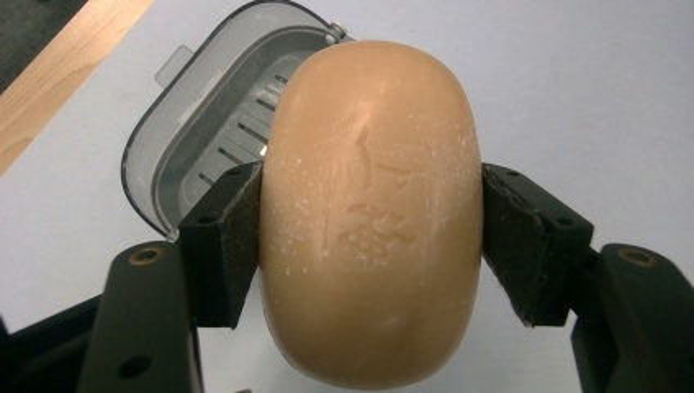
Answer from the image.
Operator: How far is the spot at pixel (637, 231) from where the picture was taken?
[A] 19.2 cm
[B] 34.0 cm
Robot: A
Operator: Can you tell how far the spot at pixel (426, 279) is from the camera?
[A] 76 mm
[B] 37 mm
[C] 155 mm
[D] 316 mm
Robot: A
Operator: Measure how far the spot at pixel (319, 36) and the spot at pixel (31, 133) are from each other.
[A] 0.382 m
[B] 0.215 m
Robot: B
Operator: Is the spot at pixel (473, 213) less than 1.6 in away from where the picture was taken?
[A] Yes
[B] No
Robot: B
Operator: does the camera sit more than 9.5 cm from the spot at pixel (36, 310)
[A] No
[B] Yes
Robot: B
